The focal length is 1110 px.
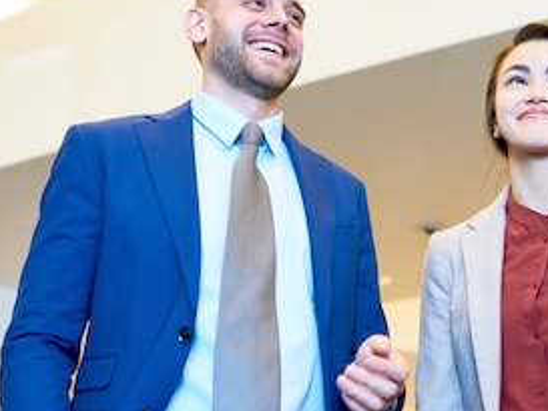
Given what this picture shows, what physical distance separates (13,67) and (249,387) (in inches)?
188

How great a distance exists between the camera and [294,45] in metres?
2.08

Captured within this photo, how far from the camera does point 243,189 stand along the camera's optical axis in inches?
74.5

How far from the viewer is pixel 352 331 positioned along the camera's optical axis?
1.95 meters

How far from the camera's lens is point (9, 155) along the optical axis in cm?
593

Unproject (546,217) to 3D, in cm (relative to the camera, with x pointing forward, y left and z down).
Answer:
(206, -51, 2)

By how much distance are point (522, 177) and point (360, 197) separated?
1.05 feet

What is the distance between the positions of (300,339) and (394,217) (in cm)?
496

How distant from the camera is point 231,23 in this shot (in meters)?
2.08

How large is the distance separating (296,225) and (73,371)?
445mm

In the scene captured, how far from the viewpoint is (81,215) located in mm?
1825

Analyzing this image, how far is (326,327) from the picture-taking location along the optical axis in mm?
1868

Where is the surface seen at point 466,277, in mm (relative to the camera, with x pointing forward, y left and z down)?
(2038, -355, 134)

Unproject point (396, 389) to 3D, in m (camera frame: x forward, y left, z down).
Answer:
(1.70, -0.19, 0.28)

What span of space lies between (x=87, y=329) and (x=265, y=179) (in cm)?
40

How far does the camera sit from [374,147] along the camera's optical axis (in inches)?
221

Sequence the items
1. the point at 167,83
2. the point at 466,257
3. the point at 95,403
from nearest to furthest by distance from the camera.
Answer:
the point at 95,403, the point at 466,257, the point at 167,83

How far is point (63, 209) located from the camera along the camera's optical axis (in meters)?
1.83

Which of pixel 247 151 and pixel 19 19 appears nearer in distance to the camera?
pixel 247 151

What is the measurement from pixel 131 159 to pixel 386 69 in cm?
294

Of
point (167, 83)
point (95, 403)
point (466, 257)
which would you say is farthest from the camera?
point (167, 83)

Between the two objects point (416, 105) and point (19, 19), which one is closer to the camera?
point (416, 105)

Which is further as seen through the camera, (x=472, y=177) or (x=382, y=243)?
(x=382, y=243)
